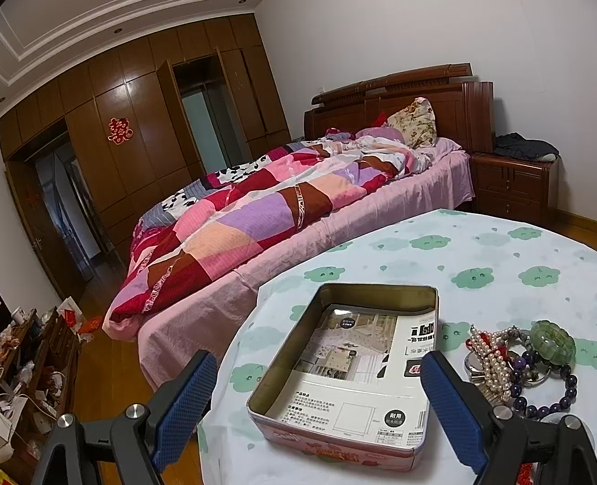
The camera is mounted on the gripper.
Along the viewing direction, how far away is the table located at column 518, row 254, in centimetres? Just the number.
34.0

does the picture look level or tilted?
tilted, with wide-angle distortion

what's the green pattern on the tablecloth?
cloud-like shapes with little faces

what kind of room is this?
a bedroom

